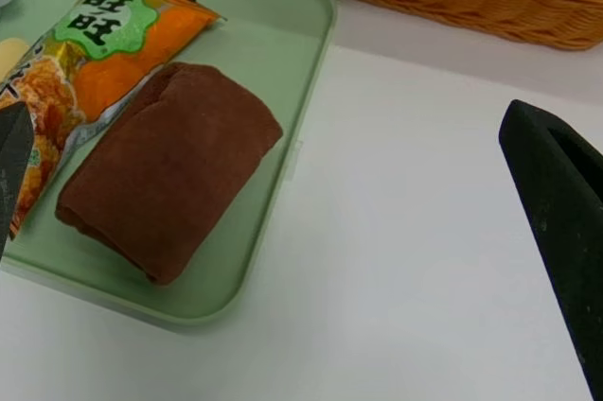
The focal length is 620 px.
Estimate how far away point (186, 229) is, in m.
0.332
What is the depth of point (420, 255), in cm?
36.4
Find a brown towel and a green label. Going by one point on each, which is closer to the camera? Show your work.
Brown towel: at (162, 175), depth ≈ 33.3 cm
Green label: at (107, 22), depth ≈ 39.5 cm
Comparison: 33.3 < 39.5
Answer: brown towel
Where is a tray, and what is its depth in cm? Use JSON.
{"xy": [267, 45], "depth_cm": 44.7}
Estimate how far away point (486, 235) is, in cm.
36.7
